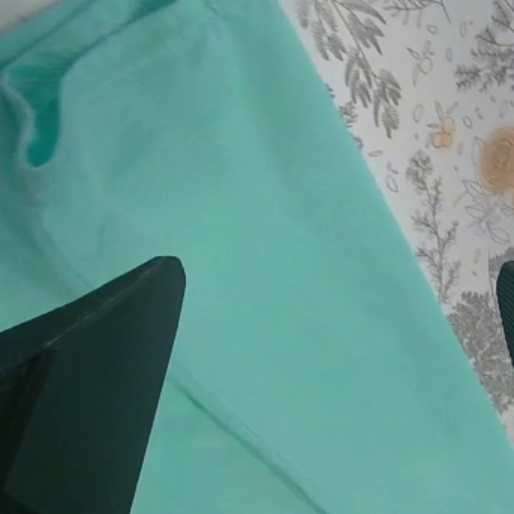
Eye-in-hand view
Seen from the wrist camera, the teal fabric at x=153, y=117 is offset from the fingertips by 7 cm left.
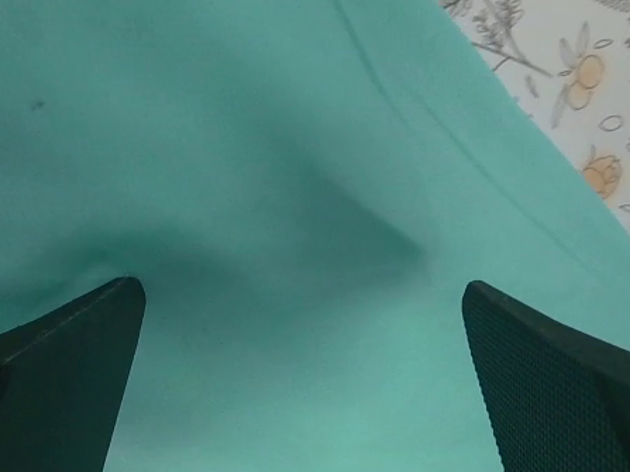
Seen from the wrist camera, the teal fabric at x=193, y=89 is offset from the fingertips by 3 cm left.
